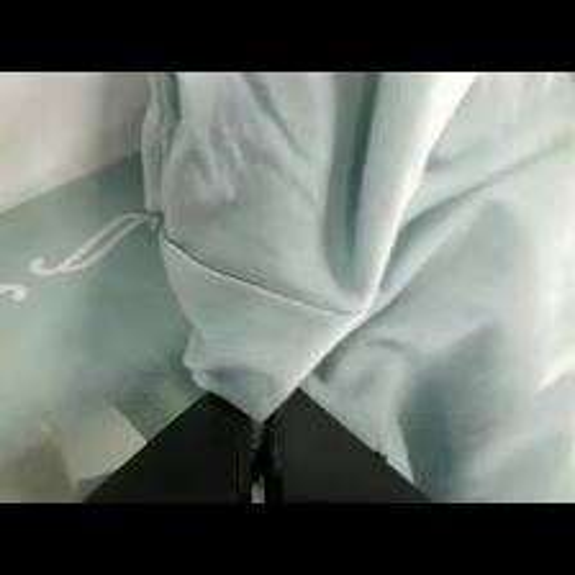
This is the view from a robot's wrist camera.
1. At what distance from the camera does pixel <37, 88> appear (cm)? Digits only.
11.1
